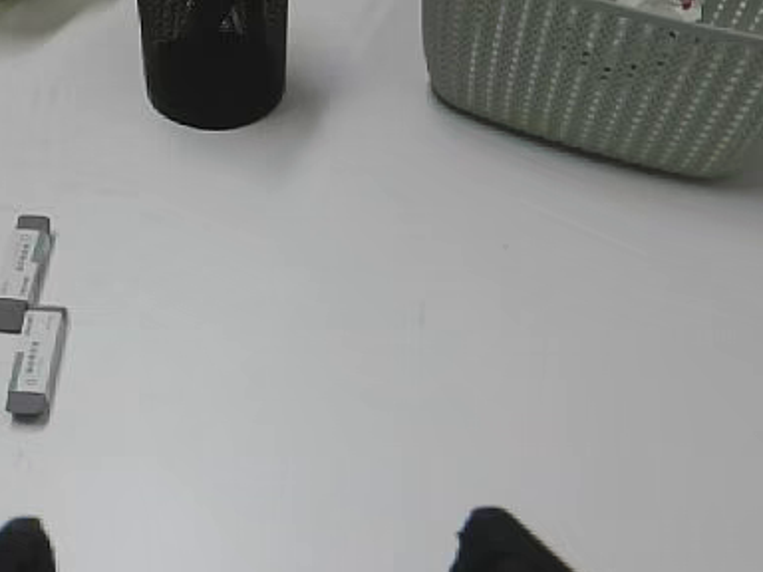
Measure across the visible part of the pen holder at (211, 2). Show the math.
Real span: about 7.1 cm
Opposite edges: (144, 38), (285, 38)
Span in pixels = 285 - 144 = 141 px
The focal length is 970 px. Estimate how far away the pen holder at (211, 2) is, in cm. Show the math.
Distance = focal length * real span / span in pixels = 970 * 7.1 / 141 = 48.8 cm
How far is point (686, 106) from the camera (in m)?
0.450
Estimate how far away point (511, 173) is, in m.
0.491
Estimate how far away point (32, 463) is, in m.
0.384
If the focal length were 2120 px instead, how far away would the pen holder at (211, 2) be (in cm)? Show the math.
Distance = focal length * real span / span in pixels = 2120 * 7.1 / 141 = 106.8 cm
